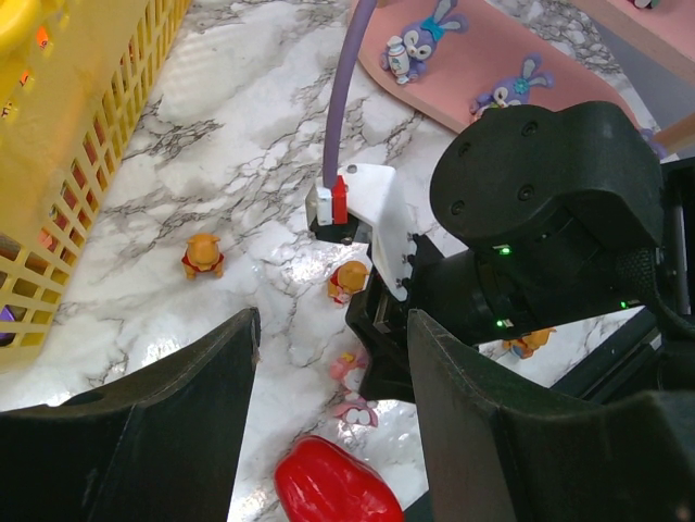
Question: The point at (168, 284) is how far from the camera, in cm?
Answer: 34.5 centimetres or so.

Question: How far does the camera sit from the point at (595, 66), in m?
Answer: Around 0.583 metres.

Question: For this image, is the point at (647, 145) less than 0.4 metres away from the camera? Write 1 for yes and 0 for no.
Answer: 1

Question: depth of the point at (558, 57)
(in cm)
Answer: Maybe 51.7 centimetres.

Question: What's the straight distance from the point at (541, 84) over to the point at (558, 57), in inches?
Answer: Straight line: 6.8 inches.

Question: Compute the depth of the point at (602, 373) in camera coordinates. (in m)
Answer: I'd say 0.456 metres.

